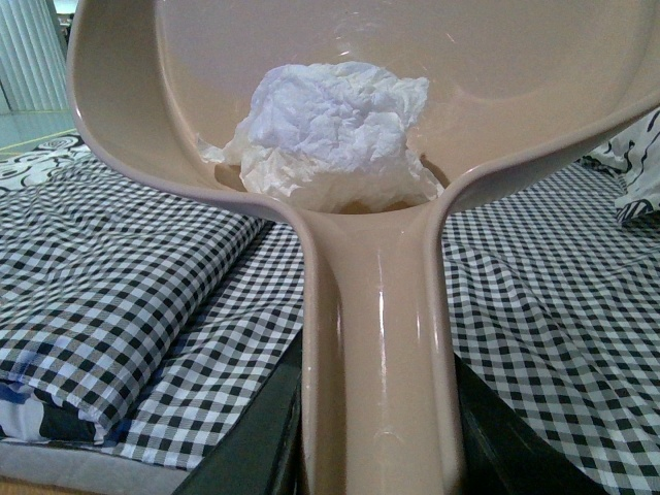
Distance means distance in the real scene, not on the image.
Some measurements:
**How far is the spot at pixel (473, 310) to the spot at pixel (429, 47)?**
42.2 cm.

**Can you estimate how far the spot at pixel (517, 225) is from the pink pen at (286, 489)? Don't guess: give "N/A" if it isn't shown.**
N/A

**Which of the spot at pixel (470, 123) and the spot at pixel (493, 340) is the camera farther from?**
The spot at pixel (493, 340).

**Where in the image can you see a pinkish-beige dustpan? Don't guess: give "N/A" if it isn't shown.**
(516, 62)

**How far away from the viewer does the trash at (330, 128) sit? Don't guess: give "N/A" if it isn't shown.**
12.9 cm.

